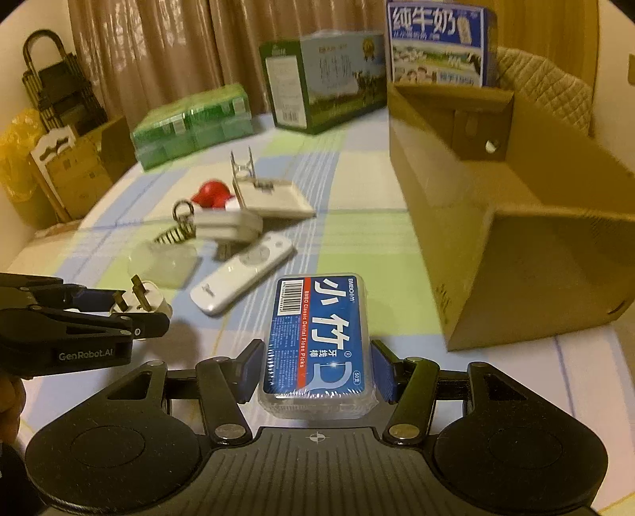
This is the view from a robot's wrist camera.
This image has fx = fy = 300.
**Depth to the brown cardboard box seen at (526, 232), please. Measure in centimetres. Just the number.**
12.4

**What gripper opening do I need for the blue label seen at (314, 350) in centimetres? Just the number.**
4.2

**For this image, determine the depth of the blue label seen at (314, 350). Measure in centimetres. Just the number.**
12.7

